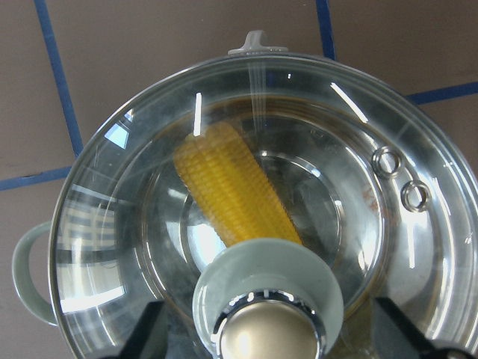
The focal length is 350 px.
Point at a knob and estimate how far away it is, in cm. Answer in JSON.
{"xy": [268, 337], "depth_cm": 13.5}
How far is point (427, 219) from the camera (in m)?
0.210
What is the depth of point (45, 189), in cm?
33.3
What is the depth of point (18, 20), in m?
0.307
